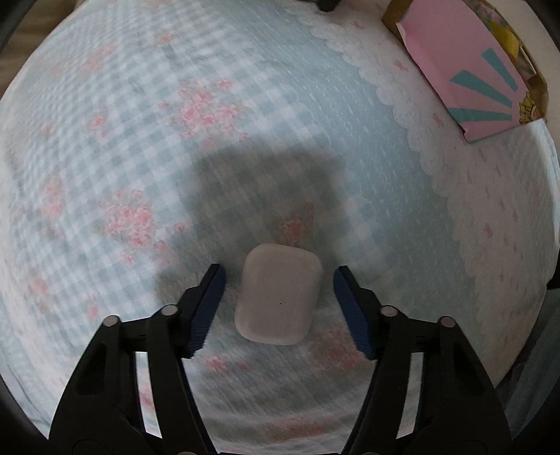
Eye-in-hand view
| estimated depth of the point at [156, 342] | 52 mm. |
| the point at [460, 175] z distance from camera | 137 mm. |
| camera-to-point at [161, 127] distance | 121 mm. |
| distance camera to the point at [141, 243] | 117 mm. |
| the point at [333, 91] distance from viewpoint | 132 mm. |
| distance camera to the point at [418, 262] | 131 mm. |
